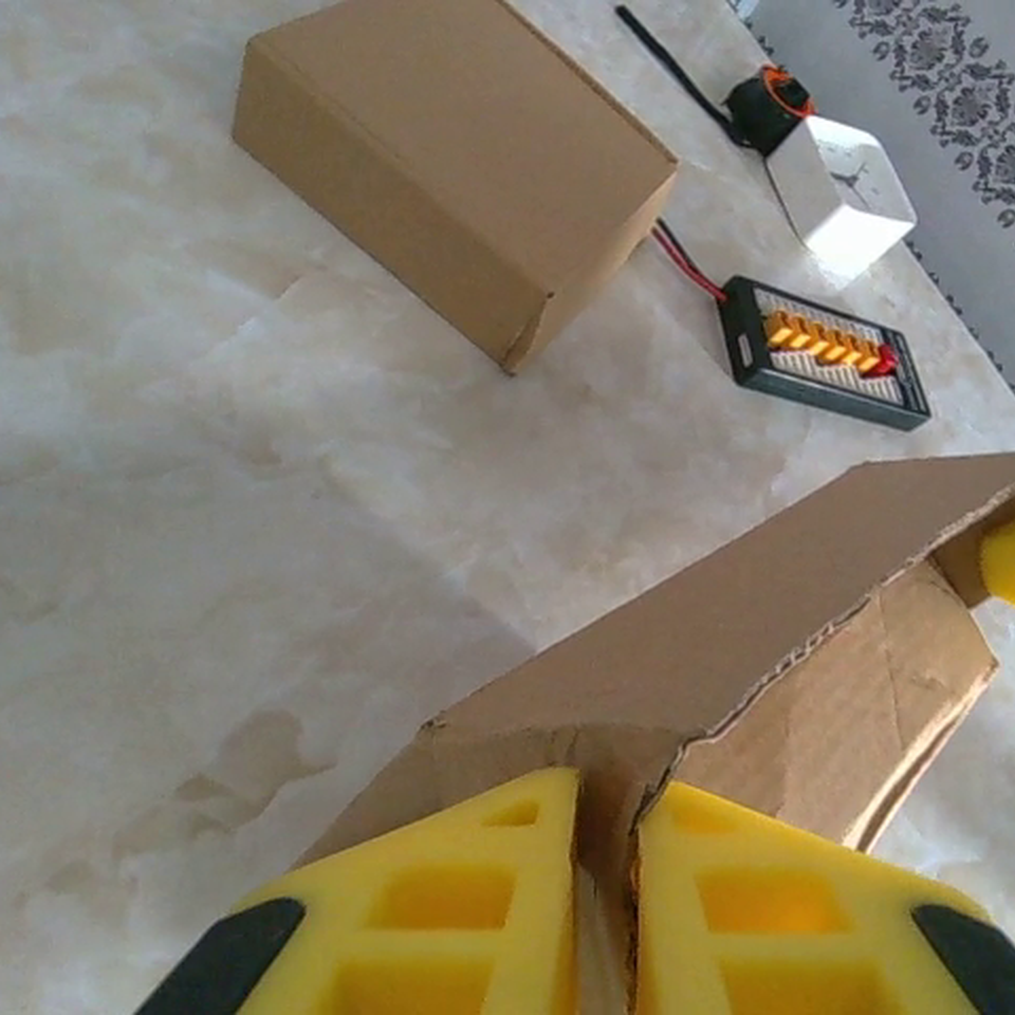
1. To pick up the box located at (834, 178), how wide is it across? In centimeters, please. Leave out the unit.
10.3
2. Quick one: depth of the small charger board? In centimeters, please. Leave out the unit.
47.5
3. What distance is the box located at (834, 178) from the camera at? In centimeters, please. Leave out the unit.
54.7
